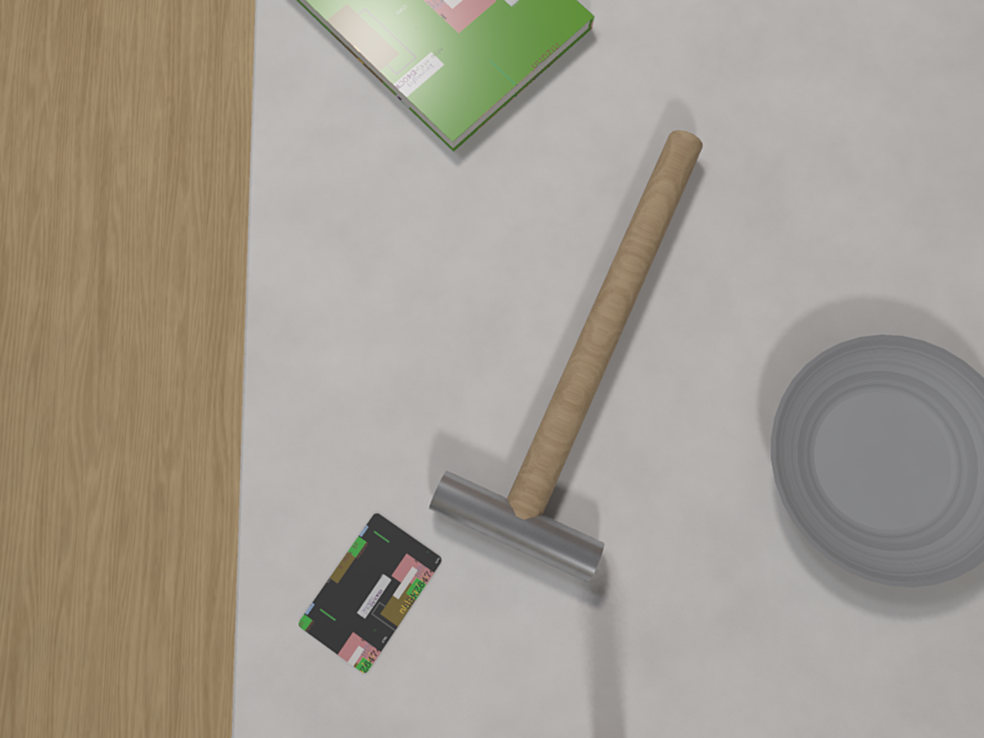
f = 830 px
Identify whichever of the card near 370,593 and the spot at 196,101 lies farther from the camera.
The spot at 196,101
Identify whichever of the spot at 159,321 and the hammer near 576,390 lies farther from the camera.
The spot at 159,321
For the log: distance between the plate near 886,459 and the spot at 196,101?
Approx. 124.9 centimeters
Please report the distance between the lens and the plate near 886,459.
Approx. 54.6 centimeters
